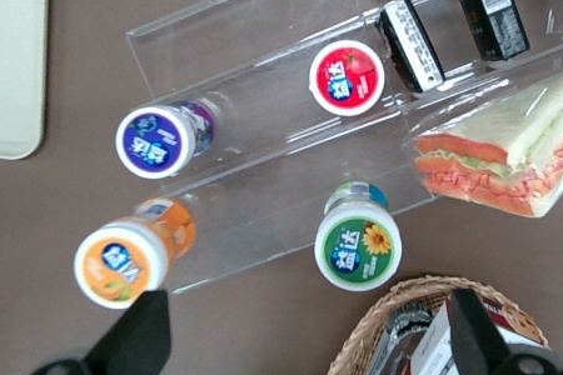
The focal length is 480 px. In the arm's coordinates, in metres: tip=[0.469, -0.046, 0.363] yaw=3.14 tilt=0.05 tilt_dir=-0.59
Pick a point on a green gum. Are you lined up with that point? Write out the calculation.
Green gum: pixel (359, 243)
Going straight down, the gripper lands at: (351, 142)
Offset right in the image: about 0.011 m
Offset up in the image: about -0.034 m
Image right, in the arm's axes = (cos(yaw), sin(yaw)) = (cos(3.14), sin(3.14)) = (-1.000, 0.002)
Image up, in the arm's axes = (-sin(yaw), cos(yaw)) = (-0.002, -1.000)
Move = offset right * image right + offset up * image up = 0.011 * (-1.000, 0.002) + (-0.034) * (-0.002, -1.000) = (-0.011, 0.034) m
Goal = tip + move = (0.469, -0.046) + (-0.011, 0.034) = (0.458, -0.012) m
Distance to move = sqrt((-0.011)^2 + 0.034^2) = 0.036 m
Lined up (within 0.02 m)? 0.036 >= 0.02, so no
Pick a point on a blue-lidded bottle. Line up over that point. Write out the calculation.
Blue-lidded bottle: pixel (160, 138)
Going straight down, the gripper lands at: (351, 142)
Offset right in the image: about -0.135 m
Offset up in the image: about 0.029 m
Image right, in the arm's axes = (cos(yaw), sin(yaw)) = (cos(3.14), sin(3.14)) = (-1.000, 0.002)
Image up, in the arm's axes = (-sin(yaw), cos(yaw)) = (-0.002, -1.000)
Move = offset right * image right + offset up * image up = -0.135 * (-1.000, 0.002) + 0.029 * (-0.002, -1.000) = (0.135, -0.029) m
Goal = tip + move = (0.469, -0.046) + (0.135, -0.029) = (0.604, -0.075) m
Distance to move = sqrt(0.135^2 + (-0.029)^2) = 0.138 m
Already lined up (within 0.02 m)? 0.138 >= 0.02, so no
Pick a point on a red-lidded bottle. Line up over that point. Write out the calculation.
Red-lidded bottle: pixel (348, 78)
Going straight down, the gripper lands at: (351, 142)
Offset right in the image: about 0.005 m
Offset up in the image: about 0.070 m
Image right, in the arm's axes = (cos(yaw), sin(yaw)) = (cos(3.14), sin(3.14)) = (-1.000, 0.002)
Image up, in the arm's axes = (-sin(yaw), cos(yaw)) = (-0.002, -1.000)
Move = offset right * image right + offset up * image up = 0.005 * (-1.000, 0.002) + 0.070 * (-0.002, -1.000) = (-0.005, -0.070) m
Goal = tip + move = (0.469, -0.046) + (-0.005, -0.070) = (0.464, -0.116) m
Distance to move = sqrt((-0.005)^2 + (-0.070)^2) = 0.070 m
Already lined up (within 0.02 m)? 0.070 >= 0.02, so no
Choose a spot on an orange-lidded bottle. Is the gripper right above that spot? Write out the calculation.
Orange-lidded bottle: pixel (126, 259)
Going straight down, the gripper lands at: (351, 142)
Offset right in the image: about -0.136 m
Offset up in the image: about -0.041 m
Image right, in the arm's axes = (cos(yaw), sin(yaw)) = (cos(3.14), sin(3.14)) = (-1.000, 0.002)
Image up, in the arm's axes = (-sin(yaw), cos(yaw)) = (-0.002, -1.000)
Move = offset right * image right + offset up * image up = -0.136 * (-1.000, 0.002) + (-0.041) * (-0.002, -1.000) = (0.136, 0.041) m
Goal = tip + move = (0.469, -0.046) + (0.136, 0.041) = (0.605, -0.005) m
Distance to move = sqrt(0.136^2 + 0.041^2) = 0.142 m
Lined up (within 0.02 m)? 0.142 >= 0.02, so no
